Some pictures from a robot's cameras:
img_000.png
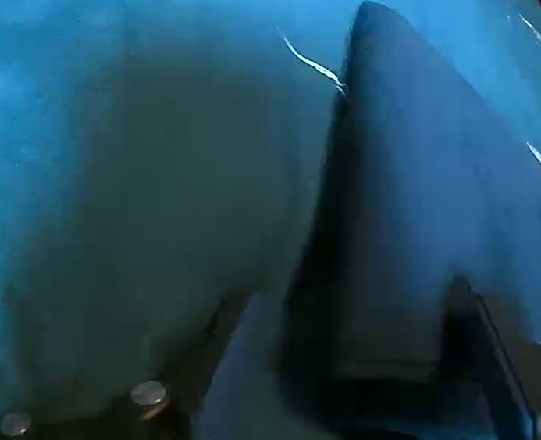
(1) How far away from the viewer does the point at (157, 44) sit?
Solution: roughly 13.5 centimeters
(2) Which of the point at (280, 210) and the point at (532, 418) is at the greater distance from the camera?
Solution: the point at (280, 210)
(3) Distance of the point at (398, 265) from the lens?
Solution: roughly 13.1 centimeters
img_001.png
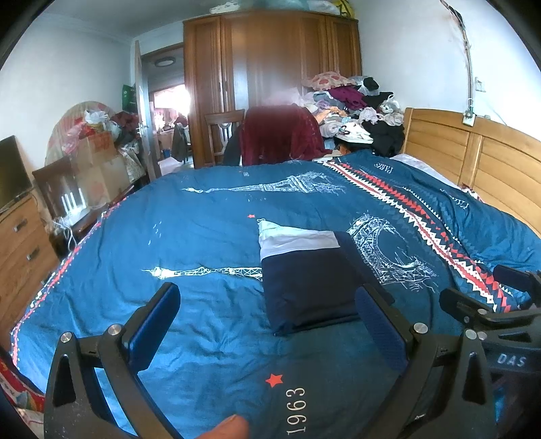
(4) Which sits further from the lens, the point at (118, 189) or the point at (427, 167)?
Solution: the point at (118, 189)
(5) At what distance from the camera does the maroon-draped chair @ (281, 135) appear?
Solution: roughly 155.7 centimeters
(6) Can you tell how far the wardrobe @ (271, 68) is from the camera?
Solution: roughly 174.3 centimeters
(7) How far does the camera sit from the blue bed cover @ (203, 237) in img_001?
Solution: roughly 63.8 centimeters
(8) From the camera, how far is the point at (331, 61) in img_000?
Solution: roughly 18.8 centimeters
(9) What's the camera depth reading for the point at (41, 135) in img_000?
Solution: roughly 10.0 centimeters
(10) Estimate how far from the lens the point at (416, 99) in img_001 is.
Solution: roughly 108.7 centimeters
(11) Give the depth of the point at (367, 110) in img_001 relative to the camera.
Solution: roughly 143.4 centimeters
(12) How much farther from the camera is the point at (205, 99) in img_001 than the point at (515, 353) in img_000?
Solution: 177.6 centimeters
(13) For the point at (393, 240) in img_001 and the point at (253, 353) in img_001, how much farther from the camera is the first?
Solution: roughly 24.5 centimeters
